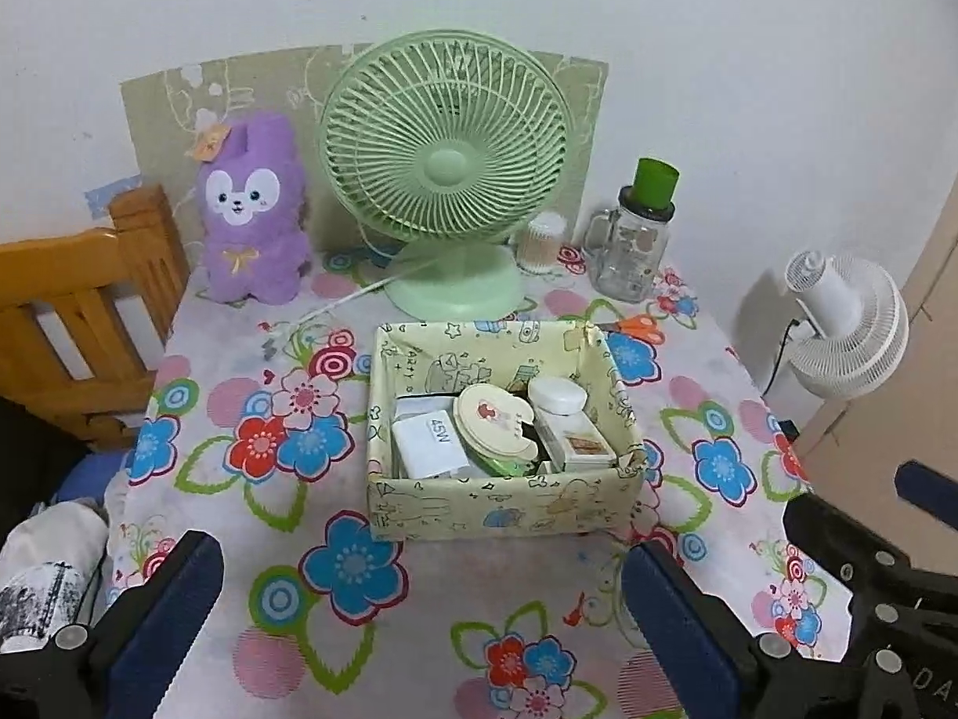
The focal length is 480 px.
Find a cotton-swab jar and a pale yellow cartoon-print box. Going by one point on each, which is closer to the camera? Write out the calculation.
Cotton-swab jar: at (538, 241), depth ≈ 58.3 cm
Pale yellow cartoon-print box: at (416, 357), depth ≈ 41.8 cm
Comparison: 41.8 < 58.3
Closer: pale yellow cartoon-print box
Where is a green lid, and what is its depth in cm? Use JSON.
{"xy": [656, 177], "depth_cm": 46.0}
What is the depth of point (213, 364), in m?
0.498
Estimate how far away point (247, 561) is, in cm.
35.9
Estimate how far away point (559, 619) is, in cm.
33.4
